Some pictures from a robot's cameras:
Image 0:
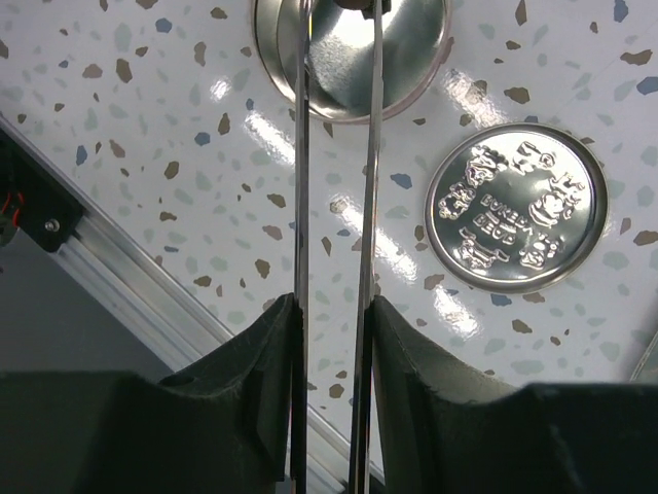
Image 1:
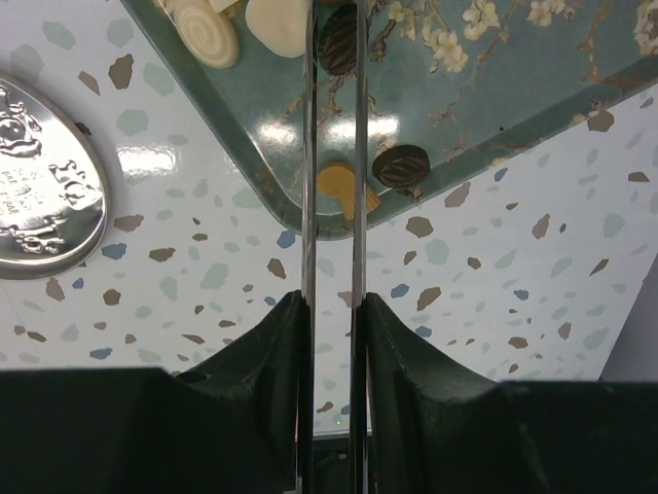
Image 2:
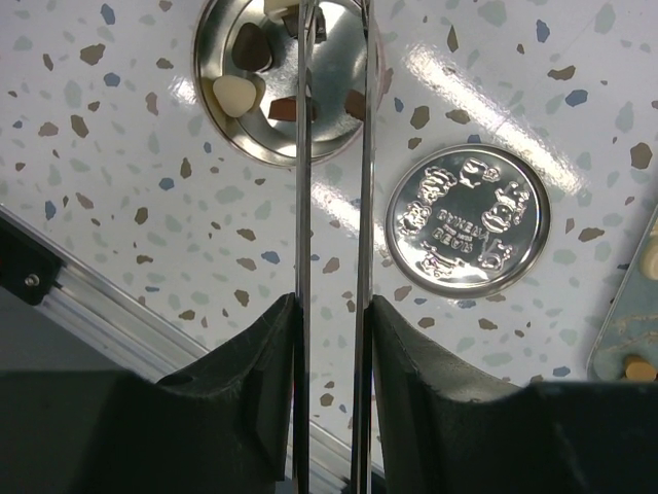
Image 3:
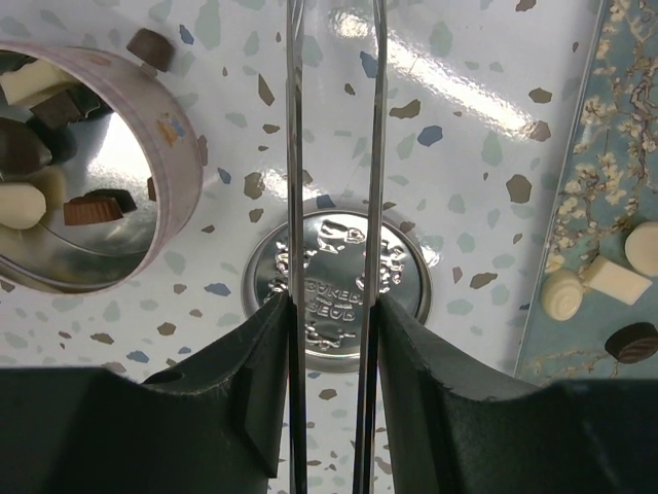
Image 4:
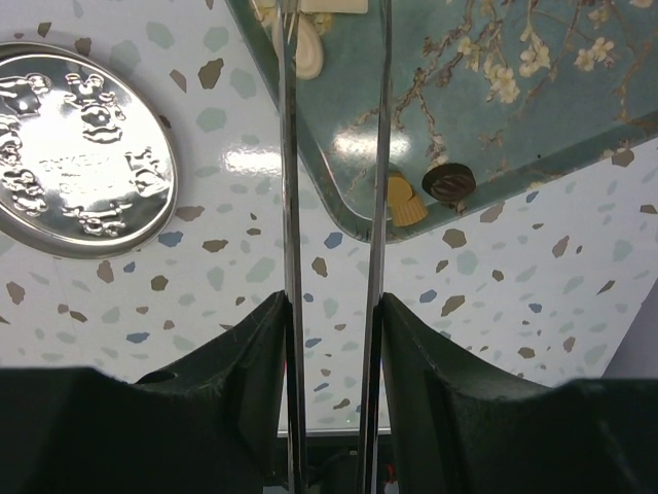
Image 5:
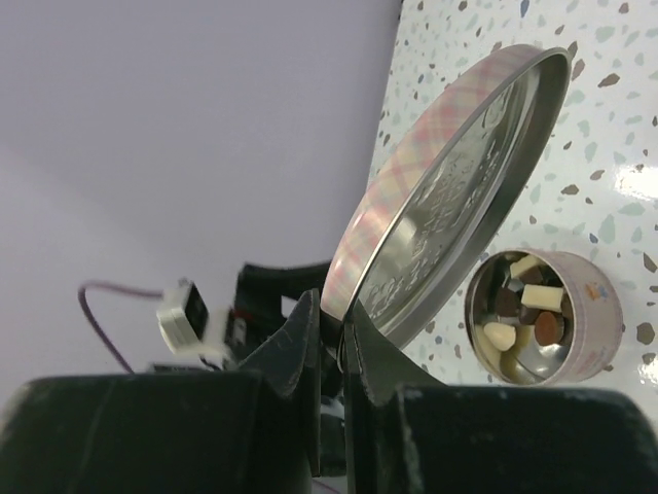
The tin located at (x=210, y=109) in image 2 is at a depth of 0.30 m.
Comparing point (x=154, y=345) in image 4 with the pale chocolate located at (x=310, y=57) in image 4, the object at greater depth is point (x=154, y=345) in image 4.
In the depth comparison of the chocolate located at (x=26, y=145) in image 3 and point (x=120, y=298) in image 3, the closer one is the chocolate located at (x=26, y=145) in image 3.
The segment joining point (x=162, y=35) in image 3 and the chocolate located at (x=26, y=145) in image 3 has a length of 0.10 m.
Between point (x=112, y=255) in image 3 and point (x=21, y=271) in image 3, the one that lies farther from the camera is point (x=112, y=255) in image 3.
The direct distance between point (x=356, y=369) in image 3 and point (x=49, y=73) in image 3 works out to 0.29 m.
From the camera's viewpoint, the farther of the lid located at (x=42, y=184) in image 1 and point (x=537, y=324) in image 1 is point (x=537, y=324) in image 1.
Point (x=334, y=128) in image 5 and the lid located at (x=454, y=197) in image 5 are 0.66 m apart.
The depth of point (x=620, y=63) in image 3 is 0.23 m.
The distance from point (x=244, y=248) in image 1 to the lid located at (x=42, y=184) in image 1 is 0.13 m.
